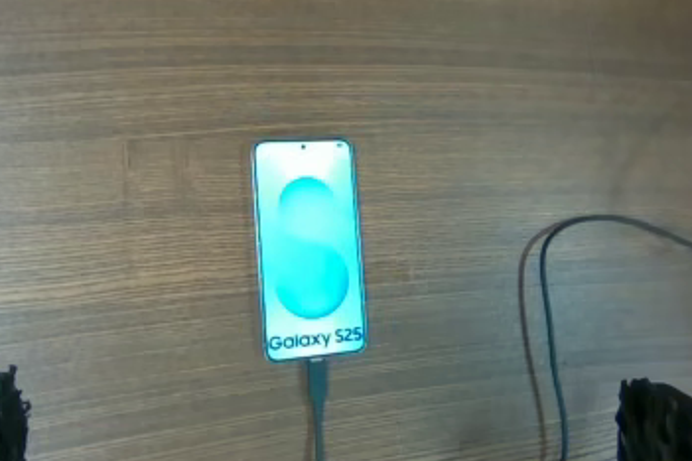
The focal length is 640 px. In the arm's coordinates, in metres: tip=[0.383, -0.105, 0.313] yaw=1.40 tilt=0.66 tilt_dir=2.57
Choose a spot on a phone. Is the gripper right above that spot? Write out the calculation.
Phone: pixel (304, 170)
Spot straight below the gripper: (181, 308)
Offset right in the image ≈ 0.077 m
Offset up in the image ≈ 0.093 m
Image right, in the arm's axes = (cos(yaw), sin(yaw)) = (cos(1.40), sin(1.40)) = (0.170, 0.985)
Image up, in the arm's axes = (-sin(yaw), cos(yaw)) = (-0.985, 0.170)
Move = offset right * image right + offset up * image up = 0.077 * (0.170, 0.985) + 0.093 * (-0.985, 0.170) = (-0.079, 0.092) m
Goal = tip + move = (0.383, -0.105) + (-0.079, 0.092) = (0.304, -0.013) m
Distance to move = sqrt((-0.079)^2 + 0.092^2) = 0.121 m
Lined up (within 0.02 m)? 0.121 >= 0.02, so no
